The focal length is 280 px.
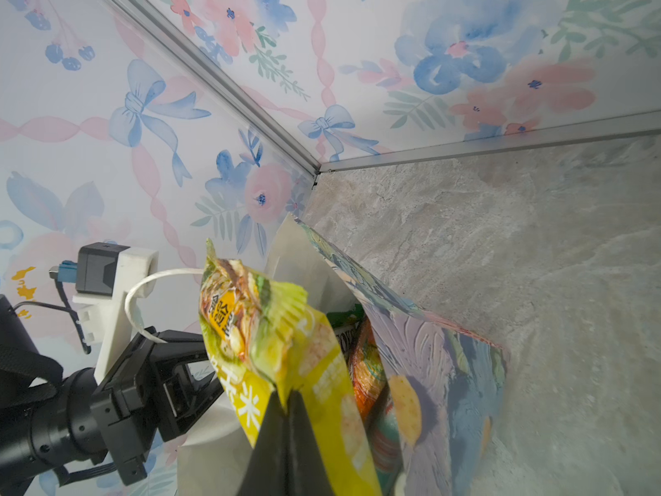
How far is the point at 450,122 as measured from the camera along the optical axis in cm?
47.0

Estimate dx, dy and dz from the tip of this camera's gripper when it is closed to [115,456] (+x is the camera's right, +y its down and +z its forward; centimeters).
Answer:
(-12.2, 7.5, 6.7)

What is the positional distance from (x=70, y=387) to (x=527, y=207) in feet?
1.63

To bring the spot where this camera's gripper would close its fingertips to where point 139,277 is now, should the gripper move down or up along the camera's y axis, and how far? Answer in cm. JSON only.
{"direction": "up", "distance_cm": 3.1}

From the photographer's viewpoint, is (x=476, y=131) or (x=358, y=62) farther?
(x=476, y=131)

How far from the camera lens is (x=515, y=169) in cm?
41.0

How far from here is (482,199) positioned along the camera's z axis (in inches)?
16.57

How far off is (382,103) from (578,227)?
0.30 metres

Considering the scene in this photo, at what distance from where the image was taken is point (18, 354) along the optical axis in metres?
0.15

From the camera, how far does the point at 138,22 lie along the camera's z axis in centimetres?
42.7

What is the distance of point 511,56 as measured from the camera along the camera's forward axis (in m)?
0.36

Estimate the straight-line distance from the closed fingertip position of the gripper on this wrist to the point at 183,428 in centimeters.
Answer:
16.2

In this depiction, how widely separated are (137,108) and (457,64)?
0.50 metres

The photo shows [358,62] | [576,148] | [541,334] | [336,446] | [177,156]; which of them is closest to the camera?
[336,446]

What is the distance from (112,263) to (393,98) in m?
0.45

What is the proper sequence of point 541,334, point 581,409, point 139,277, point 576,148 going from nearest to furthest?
point 139,277
point 581,409
point 541,334
point 576,148

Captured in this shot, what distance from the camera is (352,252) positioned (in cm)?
52.7

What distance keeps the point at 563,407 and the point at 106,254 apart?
41.5cm

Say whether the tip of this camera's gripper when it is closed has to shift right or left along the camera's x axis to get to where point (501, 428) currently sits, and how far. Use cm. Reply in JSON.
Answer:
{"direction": "right", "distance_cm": 18.8}

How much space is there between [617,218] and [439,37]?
0.26 meters

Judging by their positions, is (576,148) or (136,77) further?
(136,77)

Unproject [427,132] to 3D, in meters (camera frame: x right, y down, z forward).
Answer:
(0.158, -0.183, 0.501)

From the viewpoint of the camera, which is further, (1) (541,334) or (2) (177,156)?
(2) (177,156)

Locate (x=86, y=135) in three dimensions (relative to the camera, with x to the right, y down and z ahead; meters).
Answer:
(-0.396, -0.173, 0.397)

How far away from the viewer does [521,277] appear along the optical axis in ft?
1.18

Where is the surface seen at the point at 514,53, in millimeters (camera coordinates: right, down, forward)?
(204, -206, 353)

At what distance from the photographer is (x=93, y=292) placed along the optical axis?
17.0 centimetres
